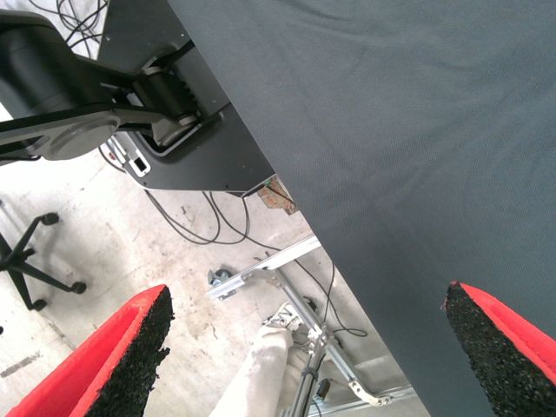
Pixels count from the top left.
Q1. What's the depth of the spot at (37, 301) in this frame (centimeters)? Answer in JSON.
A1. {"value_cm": 213.2}

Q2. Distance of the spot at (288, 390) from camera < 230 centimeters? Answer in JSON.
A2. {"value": true}

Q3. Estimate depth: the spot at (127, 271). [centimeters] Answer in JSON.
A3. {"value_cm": 178.1}

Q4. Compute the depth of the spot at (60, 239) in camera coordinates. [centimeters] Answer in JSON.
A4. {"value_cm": 185.8}

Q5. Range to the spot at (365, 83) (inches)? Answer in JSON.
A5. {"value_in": 8.3}

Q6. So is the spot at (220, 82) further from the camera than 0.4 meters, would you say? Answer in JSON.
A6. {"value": false}

